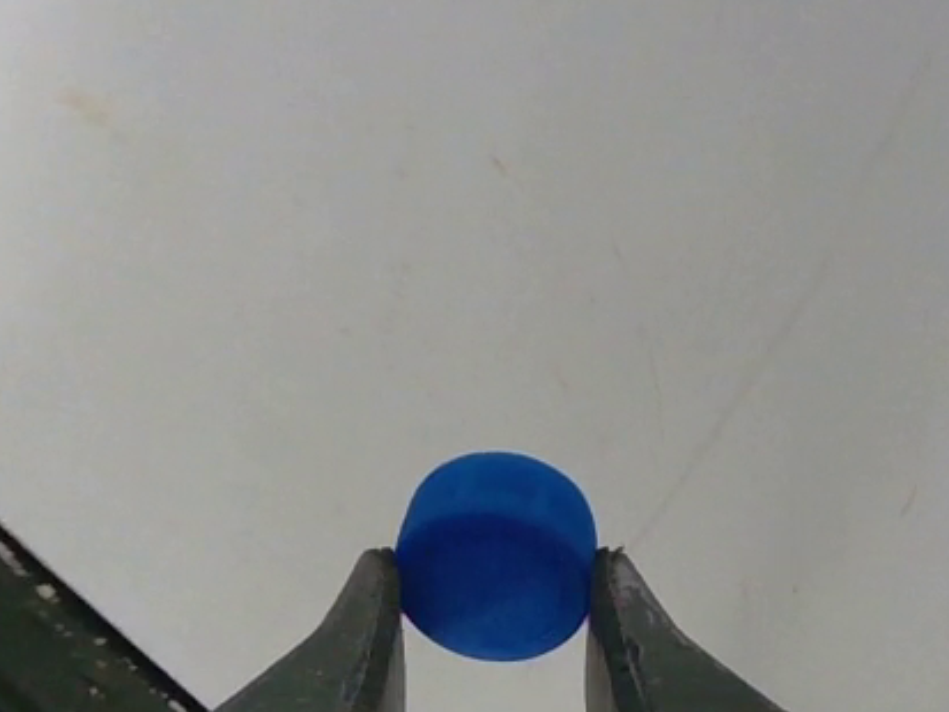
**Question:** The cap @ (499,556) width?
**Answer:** 0.027 m.

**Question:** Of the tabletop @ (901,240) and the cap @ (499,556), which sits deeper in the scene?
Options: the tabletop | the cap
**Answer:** the tabletop

